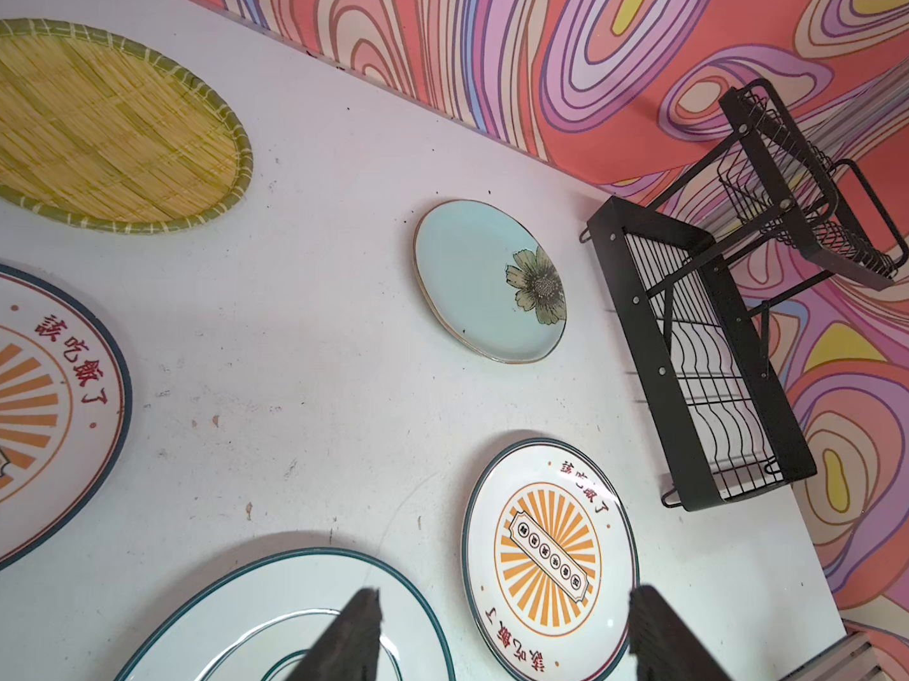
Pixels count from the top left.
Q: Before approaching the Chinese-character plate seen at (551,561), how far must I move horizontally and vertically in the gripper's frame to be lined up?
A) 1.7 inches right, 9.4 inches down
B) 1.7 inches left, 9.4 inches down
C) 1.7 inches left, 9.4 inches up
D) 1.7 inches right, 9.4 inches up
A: A
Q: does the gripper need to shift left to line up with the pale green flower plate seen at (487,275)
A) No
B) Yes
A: B
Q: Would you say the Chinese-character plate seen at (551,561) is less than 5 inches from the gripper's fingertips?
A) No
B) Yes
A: A
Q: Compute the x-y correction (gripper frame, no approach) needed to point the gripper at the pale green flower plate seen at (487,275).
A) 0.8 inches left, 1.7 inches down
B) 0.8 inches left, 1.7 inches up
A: A
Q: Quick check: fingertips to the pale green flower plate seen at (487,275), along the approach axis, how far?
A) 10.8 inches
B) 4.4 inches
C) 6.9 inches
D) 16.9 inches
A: D
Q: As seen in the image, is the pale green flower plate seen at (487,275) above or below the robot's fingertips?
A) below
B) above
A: B
